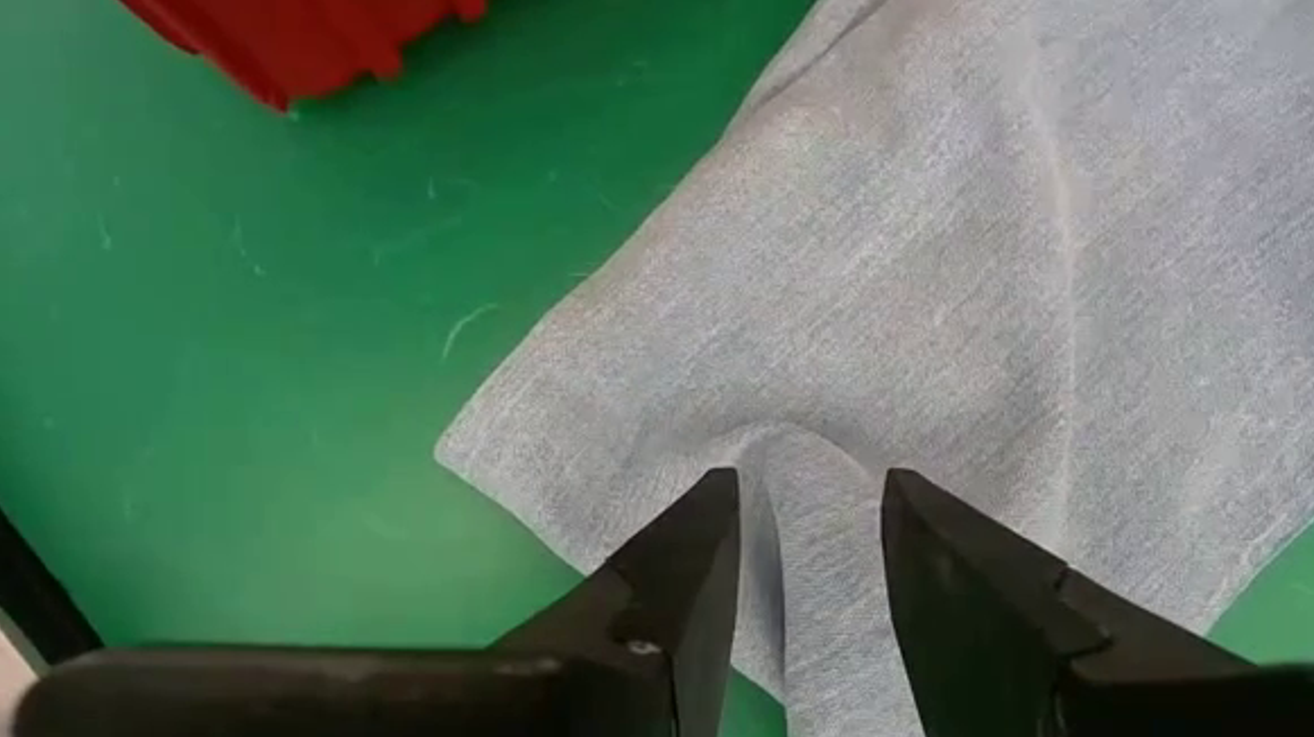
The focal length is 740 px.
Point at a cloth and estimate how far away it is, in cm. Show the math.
Pixel: (1034, 263)
Edge pixels: (772, 67), (1301, 527)
Size in the image = √((1301 − 772)² + (527 − 67)²) = 701 px
True size ≈ 21.6 cm
Distance = focal length × true size / size in the image = 740 × 21.6 / 701 = 22.8 cm
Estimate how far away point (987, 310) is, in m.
0.221
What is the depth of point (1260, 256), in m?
0.228
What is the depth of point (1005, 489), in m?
0.213
